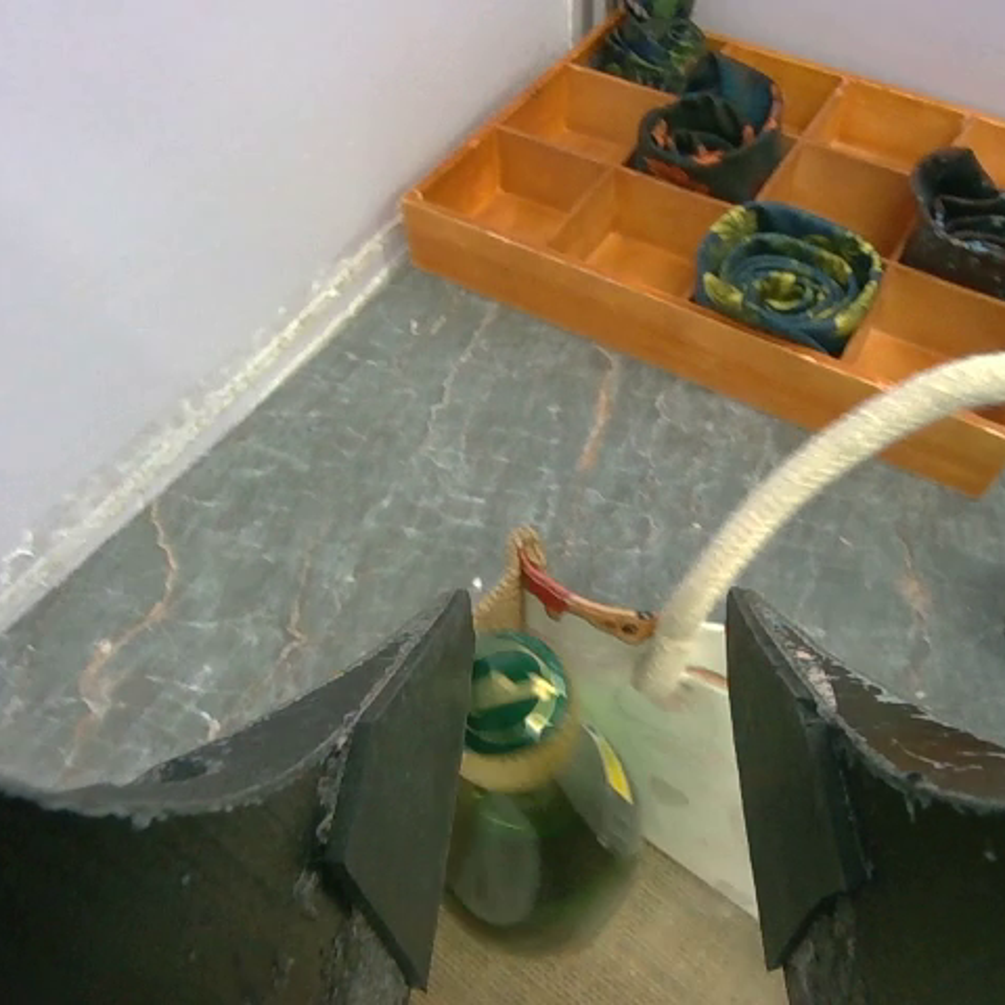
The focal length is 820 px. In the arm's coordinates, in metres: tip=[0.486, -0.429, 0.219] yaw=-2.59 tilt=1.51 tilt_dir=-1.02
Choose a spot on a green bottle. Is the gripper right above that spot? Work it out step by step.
Green bottle: pixel (547, 838)
Where the gripper would land: (600, 738)
Gap right in the image ≈ -0.012 m
Gap up in the image ≈ -0.024 m
Image right, in the arm's axes = (cos(yaw), sin(yaw)) = (cos(-2.59), sin(-2.59)) = (-0.852, -0.524)
Image up, in the arm's axes = (-sin(yaw), cos(yaw)) = (0.524, -0.852)
Move = gap right × image right + gap up × image up = -0.012 × (-0.852, -0.524) + (-0.024) × (0.524, -0.852) = (-0.002, 0.027) m
Target = tip + move = (0.486, -0.429) + (-0.002, 0.027) = (0.484, -0.402) m
Length of the move = √((-0.002)² + 0.027²) = 0.027 m
Lined up (within 0.02 m)? 0.027 ≥ 0.02, so no
